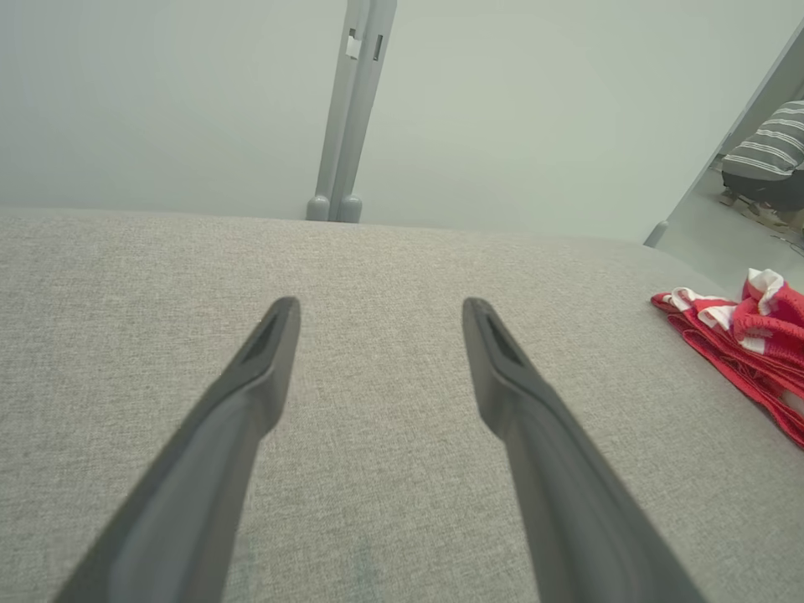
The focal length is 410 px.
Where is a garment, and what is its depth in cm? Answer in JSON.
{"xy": [798, 135], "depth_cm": 214.2}
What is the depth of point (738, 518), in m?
0.215
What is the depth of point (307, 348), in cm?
23.3
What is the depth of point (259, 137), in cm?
59.8
